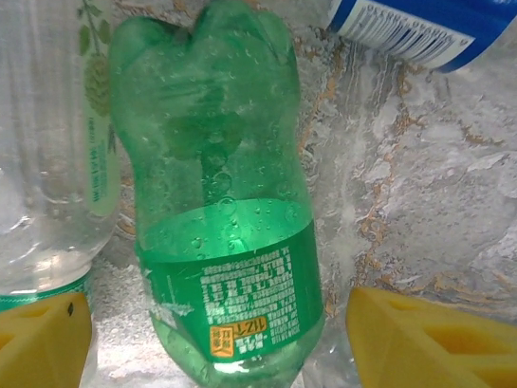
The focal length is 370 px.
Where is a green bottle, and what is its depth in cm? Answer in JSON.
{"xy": [206, 96], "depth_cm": 10.2}
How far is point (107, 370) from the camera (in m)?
0.177
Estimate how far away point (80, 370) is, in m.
0.088
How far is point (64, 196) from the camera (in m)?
0.112
